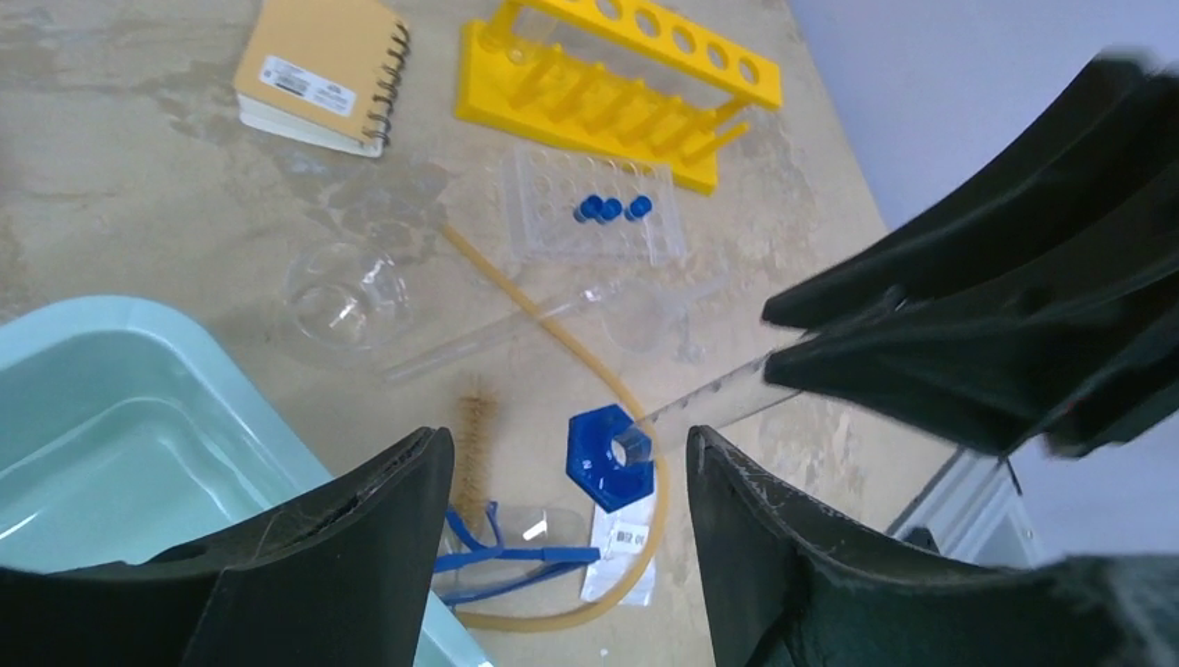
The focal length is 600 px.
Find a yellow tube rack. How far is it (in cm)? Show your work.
Position in the image: (551, 97)
Endpoints: (463, 32), (733, 115)
Size in pixels = √((733 − 463)² + (115 − 32)²) = 282 px
Physical size ≈ 22.8 cm
Depth = focal length × physical size / size in pixels = 600 × 22.8 / 282 = 48.5 cm
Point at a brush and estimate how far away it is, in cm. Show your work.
Position in the image: (477, 403)
Endpoints: (465, 525), (481, 380)
Size in pixels = √((481 − 465)² + (525 − 380)²) = 146 px
Physical size ≈ 9.1 cm
Depth = focal length × physical size / size in pixels = 600 × 9.1 / 146 = 37.4 cm
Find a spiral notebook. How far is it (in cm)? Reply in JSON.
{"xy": [317, 79], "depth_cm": 35.8}
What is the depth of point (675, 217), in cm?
45.4
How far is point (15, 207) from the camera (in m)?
0.28
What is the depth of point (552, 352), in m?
0.42
